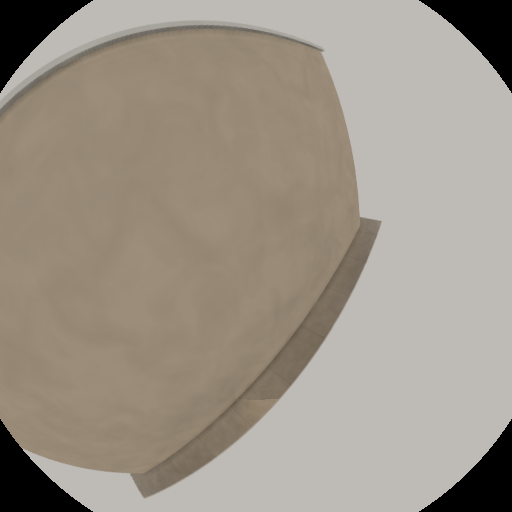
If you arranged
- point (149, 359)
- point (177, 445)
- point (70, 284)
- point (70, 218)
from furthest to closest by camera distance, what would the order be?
point (177, 445)
point (149, 359)
point (70, 284)
point (70, 218)

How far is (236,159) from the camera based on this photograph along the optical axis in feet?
2.907

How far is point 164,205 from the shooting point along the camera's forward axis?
2.316 ft

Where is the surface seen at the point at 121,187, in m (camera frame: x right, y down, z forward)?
(-0.535, -0.272, 0.554)

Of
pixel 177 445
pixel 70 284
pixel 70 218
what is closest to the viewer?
pixel 70 218

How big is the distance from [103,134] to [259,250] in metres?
1.075

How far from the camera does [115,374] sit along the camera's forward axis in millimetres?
645

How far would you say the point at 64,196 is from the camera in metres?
0.388

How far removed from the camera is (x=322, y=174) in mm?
1508

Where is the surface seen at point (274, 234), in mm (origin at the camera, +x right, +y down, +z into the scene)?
(127, -147, 1244)

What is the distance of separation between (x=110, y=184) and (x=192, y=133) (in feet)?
1.416

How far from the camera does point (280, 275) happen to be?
141.3cm

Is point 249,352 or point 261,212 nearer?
point 261,212

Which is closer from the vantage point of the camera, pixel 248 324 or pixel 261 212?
pixel 261 212

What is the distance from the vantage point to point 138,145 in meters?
0.543

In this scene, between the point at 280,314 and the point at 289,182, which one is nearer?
the point at 289,182

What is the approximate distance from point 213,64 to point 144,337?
151.2 centimetres

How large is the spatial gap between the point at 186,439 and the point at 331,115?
3805mm

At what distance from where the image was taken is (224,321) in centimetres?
112.3

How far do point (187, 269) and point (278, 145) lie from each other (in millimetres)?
960

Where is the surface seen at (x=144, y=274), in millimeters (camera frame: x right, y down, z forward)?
(-500, 83, 713)

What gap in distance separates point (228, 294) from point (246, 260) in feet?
0.777

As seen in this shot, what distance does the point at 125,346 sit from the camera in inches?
26.99
